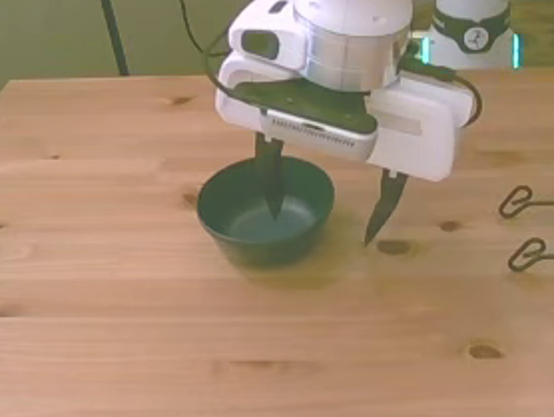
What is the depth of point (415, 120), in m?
0.594
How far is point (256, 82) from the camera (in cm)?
61.8
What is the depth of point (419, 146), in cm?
60.2
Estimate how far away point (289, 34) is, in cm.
56.0
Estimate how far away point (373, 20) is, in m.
0.538
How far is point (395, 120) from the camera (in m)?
0.599
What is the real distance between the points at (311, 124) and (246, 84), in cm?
6.0
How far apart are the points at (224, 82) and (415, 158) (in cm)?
16.1
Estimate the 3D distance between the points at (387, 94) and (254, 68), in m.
0.105
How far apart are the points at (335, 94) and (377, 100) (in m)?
0.032
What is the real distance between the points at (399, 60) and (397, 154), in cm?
7.7
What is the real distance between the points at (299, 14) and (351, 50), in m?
0.046
